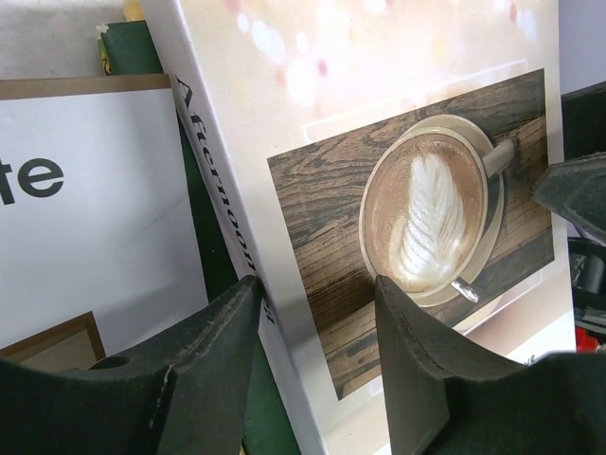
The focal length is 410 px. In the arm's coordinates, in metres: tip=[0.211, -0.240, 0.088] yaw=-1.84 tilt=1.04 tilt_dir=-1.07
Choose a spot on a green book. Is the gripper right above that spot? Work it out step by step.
Green book: pixel (130, 57)
Where the gripper would land: (316, 284)
Gap right in the image ≈ -0.039 m
Gap up in the image ≈ 0.076 m
Image right, in the arm's axes = (cos(yaw), sin(yaw)) = (cos(-1.84), sin(-1.84)) = (-0.266, -0.964)
Image up, in the arm's axes = (-sin(yaw), cos(yaw)) = (0.964, -0.266)
Move = gap right * image right + gap up * image up = -0.039 * (-0.266, -0.964) + 0.076 * (0.964, -0.266) = (0.084, 0.017) m
Goal = tip + move = (0.211, -0.240) + (0.084, 0.017) = (0.295, -0.223) m
Distance to move = sqrt(0.084^2 + 0.017^2) = 0.086 m
Lined up (within 0.02 m)? 0.086 >= 0.02, so no
